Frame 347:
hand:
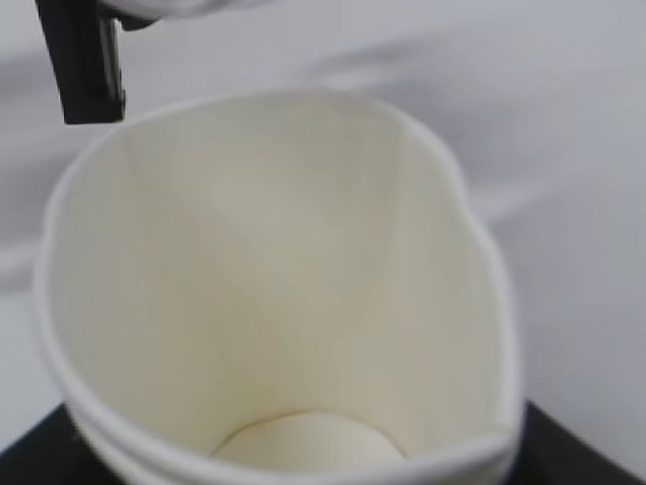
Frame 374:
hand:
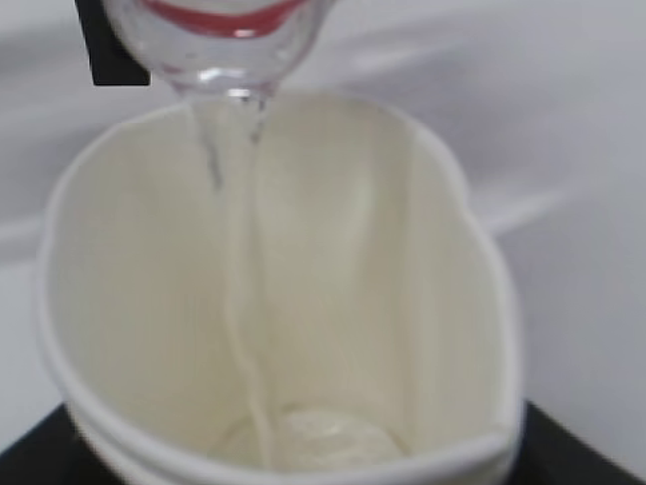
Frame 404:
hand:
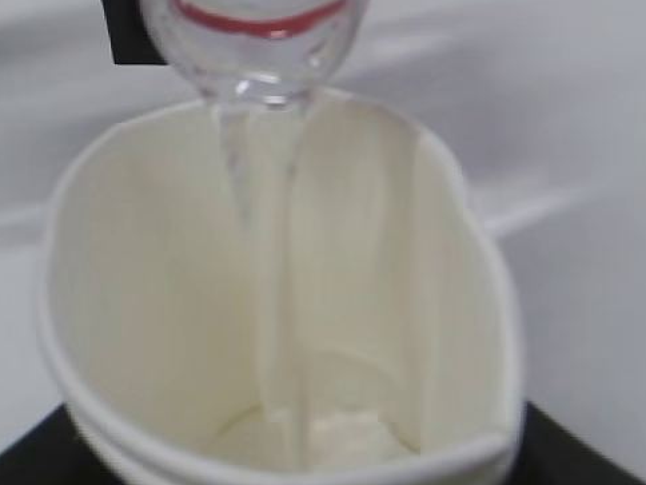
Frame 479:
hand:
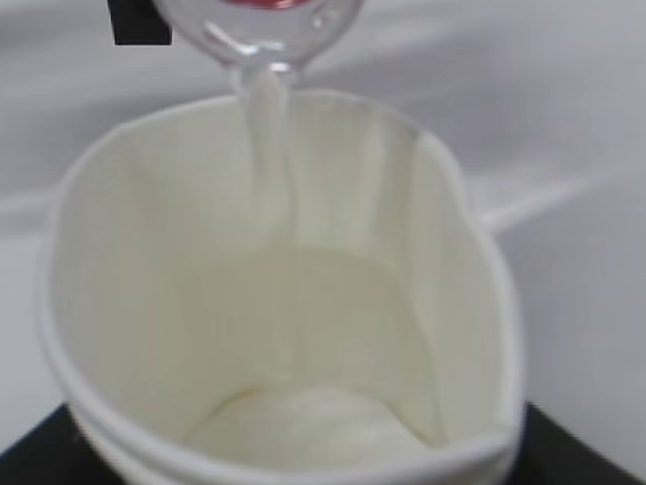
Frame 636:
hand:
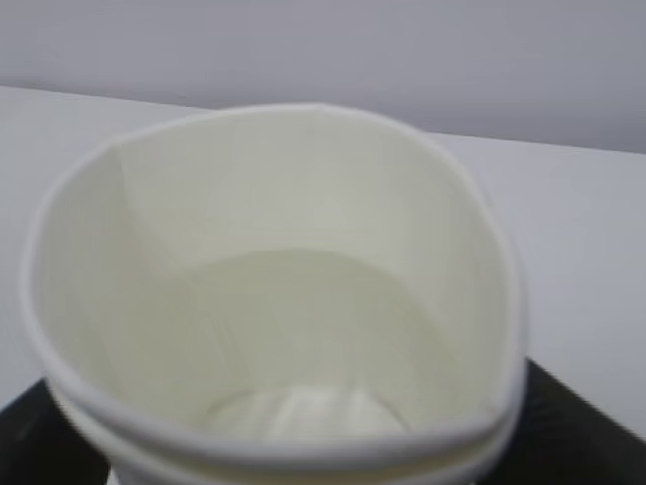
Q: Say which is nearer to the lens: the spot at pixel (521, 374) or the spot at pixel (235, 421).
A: The spot at pixel (521, 374)
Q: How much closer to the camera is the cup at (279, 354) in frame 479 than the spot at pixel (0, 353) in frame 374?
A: 59 mm
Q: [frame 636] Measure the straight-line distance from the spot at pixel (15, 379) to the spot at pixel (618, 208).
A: Roughly 210 mm
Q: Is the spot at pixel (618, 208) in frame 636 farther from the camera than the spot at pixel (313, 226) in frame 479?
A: Yes
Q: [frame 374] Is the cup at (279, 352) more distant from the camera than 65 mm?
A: Yes
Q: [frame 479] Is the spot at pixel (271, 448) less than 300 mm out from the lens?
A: Yes
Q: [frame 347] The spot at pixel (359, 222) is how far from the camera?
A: Roughly 131 mm
